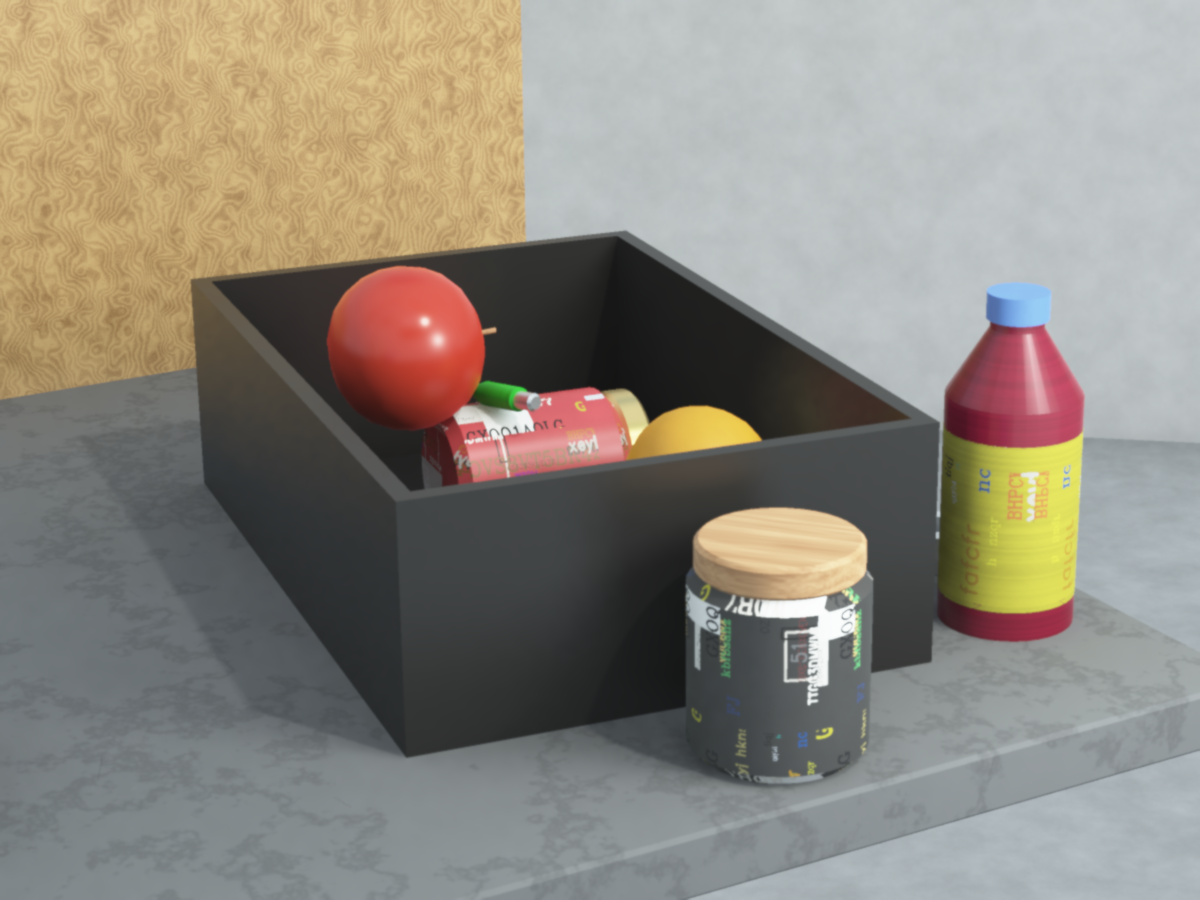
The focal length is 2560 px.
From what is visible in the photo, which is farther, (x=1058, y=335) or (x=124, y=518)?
(x=1058, y=335)

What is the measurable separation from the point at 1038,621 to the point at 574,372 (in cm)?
38.1

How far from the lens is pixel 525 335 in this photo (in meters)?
1.492

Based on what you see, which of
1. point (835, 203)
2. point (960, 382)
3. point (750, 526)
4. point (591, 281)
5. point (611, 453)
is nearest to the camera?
point (750, 526)

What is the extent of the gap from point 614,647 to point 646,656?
17 millimetres

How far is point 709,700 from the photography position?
1092 mm

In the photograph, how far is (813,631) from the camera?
1.067 m

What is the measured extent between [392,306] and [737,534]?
26.1 cm

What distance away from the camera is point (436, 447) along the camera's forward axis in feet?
4.381

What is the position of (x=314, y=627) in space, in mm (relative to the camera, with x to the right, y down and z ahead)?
(-139, 87, 1251)

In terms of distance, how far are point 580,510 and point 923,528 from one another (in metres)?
0.173

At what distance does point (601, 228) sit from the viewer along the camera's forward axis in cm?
380.4

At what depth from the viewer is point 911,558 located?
1190 millimetres

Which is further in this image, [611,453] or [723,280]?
[723,280]

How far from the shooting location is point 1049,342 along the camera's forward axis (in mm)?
1209

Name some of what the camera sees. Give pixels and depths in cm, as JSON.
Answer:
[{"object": "jar", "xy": [778, 645], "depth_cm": 106.8}]

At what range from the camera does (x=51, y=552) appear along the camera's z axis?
1358 mm

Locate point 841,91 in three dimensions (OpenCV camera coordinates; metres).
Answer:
(0.346, -0.513, 3.669)
